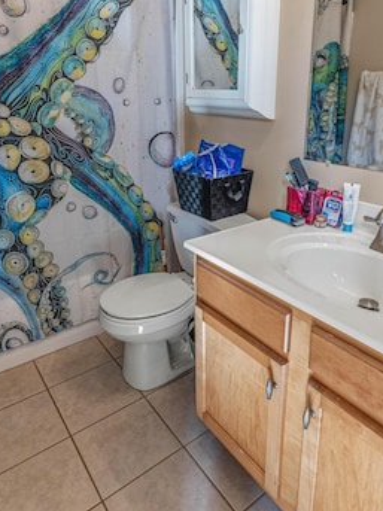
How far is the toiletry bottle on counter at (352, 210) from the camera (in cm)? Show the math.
Edges: (352, 182), (348, 232)
Physical span ≈ 15.8 cm
Span in the image = √((352 − 348)² + (232 − 182)²) = 50 px
Focal length ≈ 390 px
Depth = focal length × physical span ÷ span in the image = 390 × 15.8 ÷ 50 = 123.2 cm
